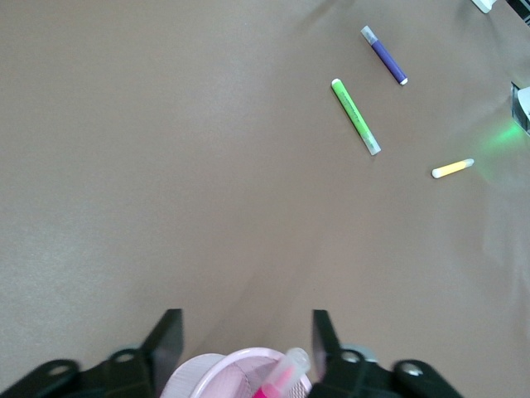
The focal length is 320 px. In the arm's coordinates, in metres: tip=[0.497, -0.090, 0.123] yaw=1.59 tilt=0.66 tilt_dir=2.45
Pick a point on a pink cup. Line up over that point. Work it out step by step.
Pink cup: pixel (206, 377)
Where the gripper would land: (188, 330)
Gap right in the image ≈ -0.011 m, after correcting for the viewing angle (in raw pixels, the point is right of the landing spot)
Gap up in the image ≈ -0.027 m
Image right, in the arm's axes = (cos(yaw), sin(yaw)) = (cos(1.59), sin(1.59)) = (-0.019, 1.000)
Image up, in the arm's axes = (-sin(yaw), cos(yaw)) = (-1.000, -0.019)
Move = gap right × image right + gap up × image up = -0.011 × (-0.019, 1.000) + (-0.027) × (-1.000, -0.019) = (0.027, -0.010) m
New position = tip + move = (0.497, -0.090) + (0.027, -0.010) = (0.524, -0.100) m
Length of the move = √(0.027² + (-0.010)²) = 0.029 m
Lined up before the move (within 0.02 m)? 0.029 ≥ 0.02, so no
